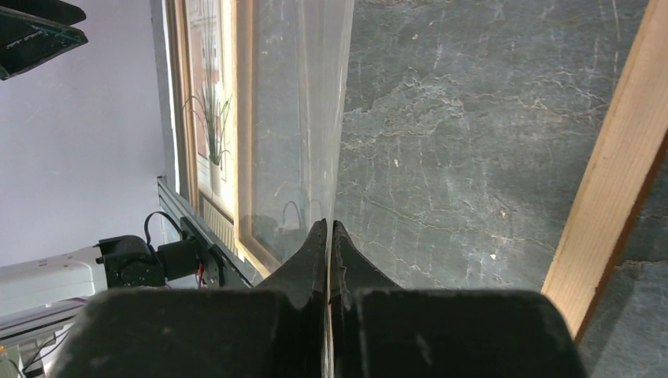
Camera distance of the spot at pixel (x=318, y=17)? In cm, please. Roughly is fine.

26

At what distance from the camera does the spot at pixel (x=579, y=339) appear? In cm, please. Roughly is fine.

15

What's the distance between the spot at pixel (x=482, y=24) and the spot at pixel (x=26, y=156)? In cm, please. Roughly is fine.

83

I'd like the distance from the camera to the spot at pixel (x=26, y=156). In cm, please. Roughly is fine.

66

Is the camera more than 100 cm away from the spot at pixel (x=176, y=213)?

Nope.

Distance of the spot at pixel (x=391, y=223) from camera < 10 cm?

Nope.

